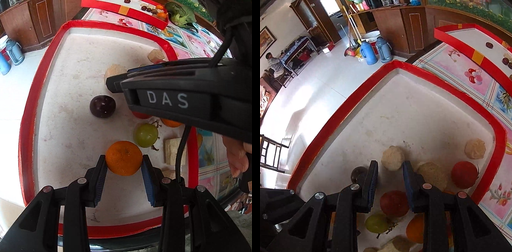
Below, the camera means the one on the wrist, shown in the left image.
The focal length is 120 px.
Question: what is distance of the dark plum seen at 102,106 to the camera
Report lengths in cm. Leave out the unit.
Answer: 11.8

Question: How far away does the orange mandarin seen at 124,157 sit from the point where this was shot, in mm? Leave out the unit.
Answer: 101

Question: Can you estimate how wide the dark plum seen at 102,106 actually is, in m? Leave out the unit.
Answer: 0.028

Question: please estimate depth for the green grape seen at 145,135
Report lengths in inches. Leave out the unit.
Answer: 5.0

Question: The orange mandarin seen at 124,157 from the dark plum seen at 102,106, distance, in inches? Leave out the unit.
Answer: 2.2

